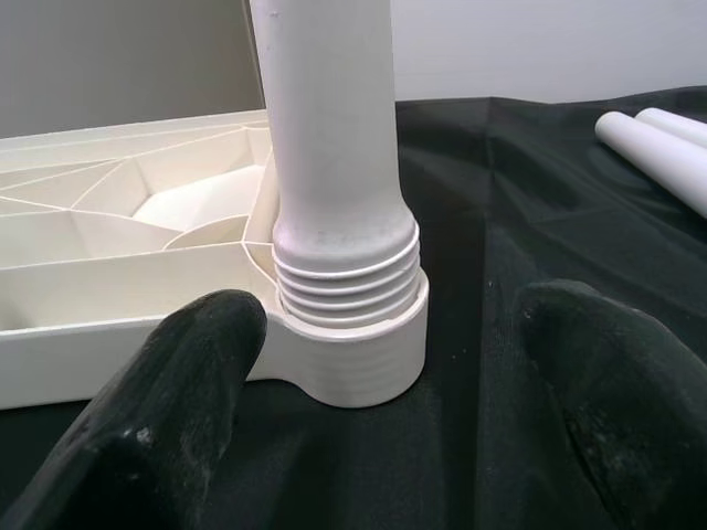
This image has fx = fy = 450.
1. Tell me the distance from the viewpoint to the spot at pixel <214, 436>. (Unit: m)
0.072 m or so.
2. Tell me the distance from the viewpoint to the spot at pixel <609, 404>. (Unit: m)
0.069 m or so.
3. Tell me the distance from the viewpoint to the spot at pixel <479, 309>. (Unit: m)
0.196 m or so.
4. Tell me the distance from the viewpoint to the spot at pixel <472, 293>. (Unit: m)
0.210 m or so.
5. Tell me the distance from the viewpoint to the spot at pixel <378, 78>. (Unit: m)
0.111 m or so.
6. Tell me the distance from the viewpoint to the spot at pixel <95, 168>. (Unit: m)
0.261 m or so.
